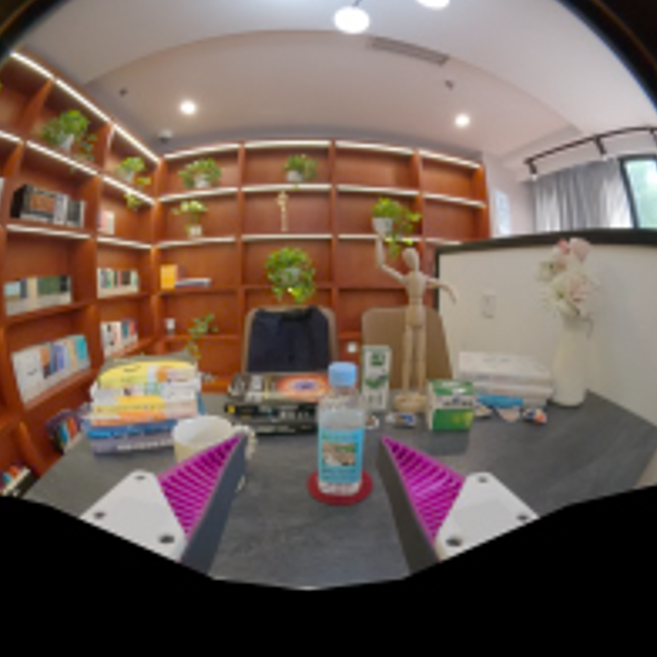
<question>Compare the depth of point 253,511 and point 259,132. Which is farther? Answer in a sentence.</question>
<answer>Between point 253,511 and point 259,132, the object deeper in the scene is point 259,132.</answer>
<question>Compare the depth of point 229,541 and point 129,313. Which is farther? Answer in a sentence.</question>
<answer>Between point 229,541 and point 129,313, the object deeper in the scene is point 129,313.</answer>
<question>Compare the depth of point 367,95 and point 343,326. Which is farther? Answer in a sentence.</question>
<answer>Between point 367,95 and point 343,326, the object deeper in the scene is point 343,326.</answer>
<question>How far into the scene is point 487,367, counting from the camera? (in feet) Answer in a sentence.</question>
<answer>The camera is separated from point 487,367 by 1.9 feet.</answer>
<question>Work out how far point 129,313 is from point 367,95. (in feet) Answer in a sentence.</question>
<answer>Between point 129,313 and point 367,95, the distance is 8.6 feet.</answer>
